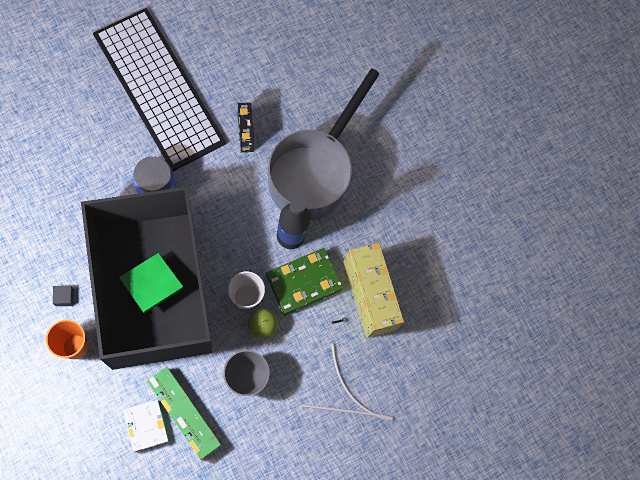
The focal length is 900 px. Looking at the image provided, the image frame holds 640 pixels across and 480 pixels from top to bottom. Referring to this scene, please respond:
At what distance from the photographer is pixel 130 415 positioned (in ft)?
5.72

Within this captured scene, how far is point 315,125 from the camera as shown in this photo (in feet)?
6.42

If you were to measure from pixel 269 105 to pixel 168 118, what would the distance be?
8.63 inches

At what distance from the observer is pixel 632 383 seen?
1878mm

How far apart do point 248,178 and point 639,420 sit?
3.133 feet

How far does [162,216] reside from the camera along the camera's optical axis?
186.0 cm

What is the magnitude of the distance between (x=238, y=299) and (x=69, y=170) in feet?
1.47

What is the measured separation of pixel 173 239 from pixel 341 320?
0.39m

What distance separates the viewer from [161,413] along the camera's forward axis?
1.76 metres

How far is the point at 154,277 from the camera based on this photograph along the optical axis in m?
1.78

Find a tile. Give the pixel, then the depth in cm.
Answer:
(151, 283), 177.8 cm

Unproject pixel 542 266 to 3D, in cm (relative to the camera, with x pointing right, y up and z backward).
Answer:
(47.5, -5.7, -192.4)

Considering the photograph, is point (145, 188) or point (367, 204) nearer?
point (145, 188)

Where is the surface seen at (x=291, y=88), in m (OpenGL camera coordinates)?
(-0.062, 0.332, -1.975)

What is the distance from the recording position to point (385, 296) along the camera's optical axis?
177.2cm

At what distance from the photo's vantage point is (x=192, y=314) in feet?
6.00

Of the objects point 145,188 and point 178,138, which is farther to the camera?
point 178,138
